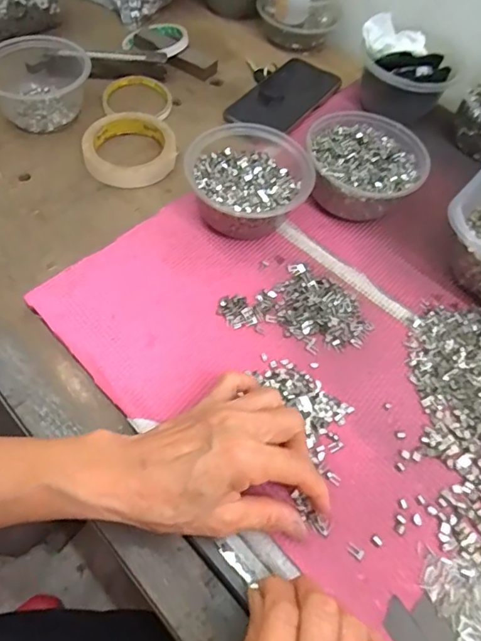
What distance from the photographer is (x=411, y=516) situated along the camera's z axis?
36.8 centimetres

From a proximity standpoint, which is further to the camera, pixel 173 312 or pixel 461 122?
pixel 461 122

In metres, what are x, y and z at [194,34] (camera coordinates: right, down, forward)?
(-0.061, -0.383, 0.625)

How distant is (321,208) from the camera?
1.617 ft

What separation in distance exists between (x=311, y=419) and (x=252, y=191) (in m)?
0.211

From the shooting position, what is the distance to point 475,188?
0.432 metres

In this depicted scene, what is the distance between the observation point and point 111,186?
1.634 feet

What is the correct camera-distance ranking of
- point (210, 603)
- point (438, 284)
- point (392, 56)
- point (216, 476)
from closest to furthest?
point (216, 476), point (210, 603), point (438, 284), point (392, 56)

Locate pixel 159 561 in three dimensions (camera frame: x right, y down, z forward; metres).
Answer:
(-0.054, 0.156, 0.347)

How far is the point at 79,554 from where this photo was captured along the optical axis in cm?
96.8

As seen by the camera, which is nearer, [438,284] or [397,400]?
[397,400]

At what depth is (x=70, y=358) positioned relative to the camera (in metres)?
0.405

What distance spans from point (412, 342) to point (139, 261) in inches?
9.60

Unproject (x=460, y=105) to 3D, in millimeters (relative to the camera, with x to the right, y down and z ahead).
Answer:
(248, -244, 562)

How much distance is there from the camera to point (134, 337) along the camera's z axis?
408 mm

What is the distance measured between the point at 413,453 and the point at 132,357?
221 mm

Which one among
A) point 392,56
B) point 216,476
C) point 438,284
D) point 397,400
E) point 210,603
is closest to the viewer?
point 216,476

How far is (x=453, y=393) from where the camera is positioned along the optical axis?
415 mm

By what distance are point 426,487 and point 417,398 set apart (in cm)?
6.5

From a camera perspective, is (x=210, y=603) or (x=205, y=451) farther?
(x=210, y=603)

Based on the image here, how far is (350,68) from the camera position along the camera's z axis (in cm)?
67.1

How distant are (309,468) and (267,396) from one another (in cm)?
5.2

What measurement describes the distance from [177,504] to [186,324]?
159 millimetres
